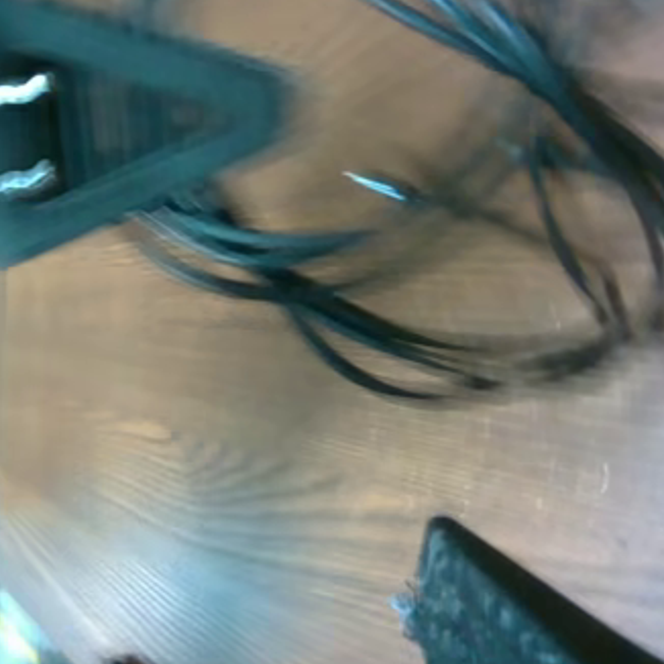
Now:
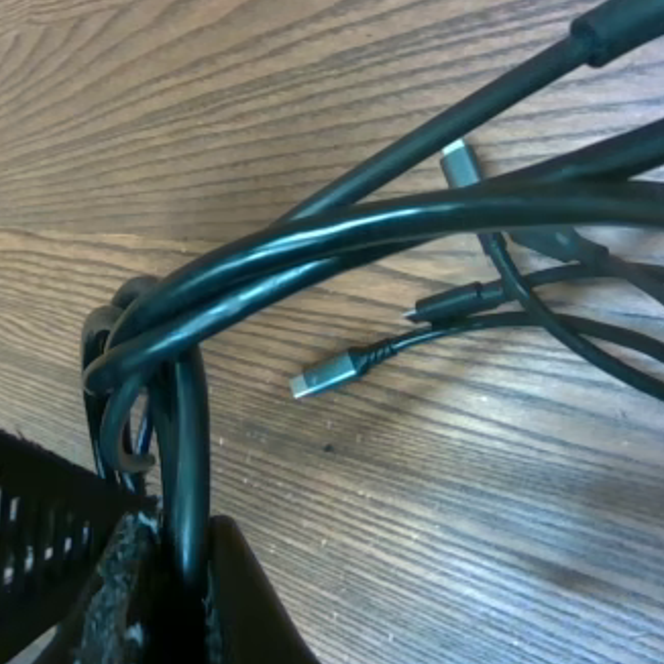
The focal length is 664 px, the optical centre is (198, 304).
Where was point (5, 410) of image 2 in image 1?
[237, 366]
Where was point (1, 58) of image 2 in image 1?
hidden
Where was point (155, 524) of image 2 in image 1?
on the gripper
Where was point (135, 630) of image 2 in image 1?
on the gripper
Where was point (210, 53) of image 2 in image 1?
[385, 37]
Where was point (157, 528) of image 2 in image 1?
on the gripper
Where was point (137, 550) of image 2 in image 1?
on the gripper
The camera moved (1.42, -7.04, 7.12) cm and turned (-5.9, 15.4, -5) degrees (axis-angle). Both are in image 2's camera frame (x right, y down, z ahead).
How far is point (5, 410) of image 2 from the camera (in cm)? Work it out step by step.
Match in image 1: (237, 366)
Lens distortion: small
With the camera's turn undone = (237, 366) rotated by (5.9, -15.4, 5) degrees = (54, 293)
Disparity in y = 293 - 410 = -117 px
Pixels from centre = 293 - 304 = -11 px
Depth = (focal length * move down - pixels from centre * move ahead) / disparity = (664 * (-7.04) - (-11) * 7.12) / (-117) = (-4674.56 - (-78.32)) / (-117) = -4596.24 / (-117) = 39.3 cm
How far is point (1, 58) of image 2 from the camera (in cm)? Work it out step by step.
Match in image 1: hidden, so can't triangulate
Depth by eye ~ 41.7 cm
